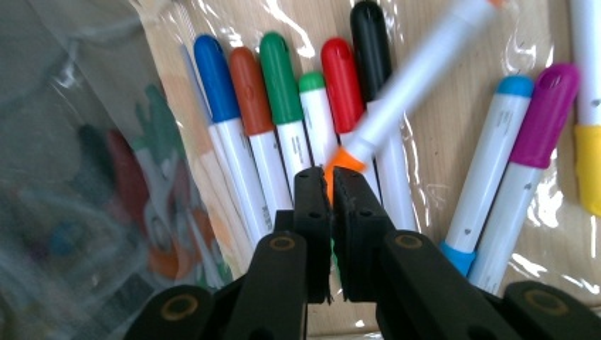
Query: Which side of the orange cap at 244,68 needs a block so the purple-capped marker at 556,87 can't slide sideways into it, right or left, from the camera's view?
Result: Right.
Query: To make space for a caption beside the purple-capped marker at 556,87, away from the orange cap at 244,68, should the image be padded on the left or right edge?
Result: Right.
